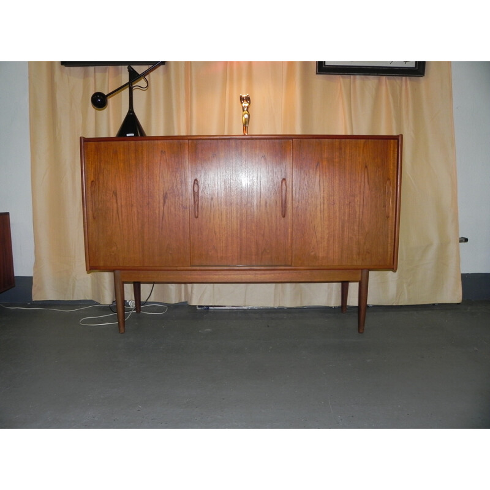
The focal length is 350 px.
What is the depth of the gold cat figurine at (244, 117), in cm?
187.9
